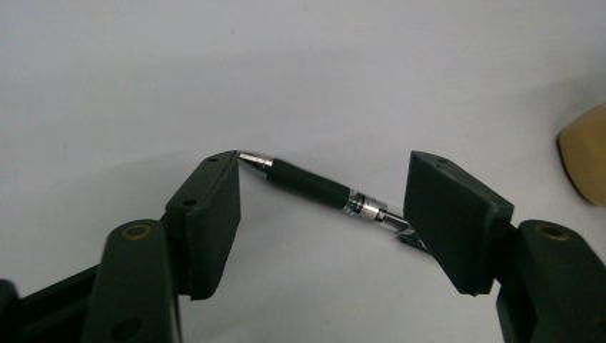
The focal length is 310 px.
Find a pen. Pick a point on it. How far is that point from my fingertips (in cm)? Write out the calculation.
Where the fingertips would meet: pixel (330, 177), depth ~ 11.2 cm
Pen: pixel (306, 183), depth ~ 14.1 cm
Forward = object depth - fingertip depth = 14.1 - 11.2 = 2.9 cm
Right of the fingertips ~ -0.8 cm
Down from the fingertips ~ 0.3 cm
Total distance = sqrt(forward**2 + right**2 + down**2) = sqrt(2.9**2 + (-0.8)**2 + 0.3**2) = 3.0 cm
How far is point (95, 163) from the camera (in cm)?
12.3
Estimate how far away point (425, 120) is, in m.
0.18
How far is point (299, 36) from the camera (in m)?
0.17
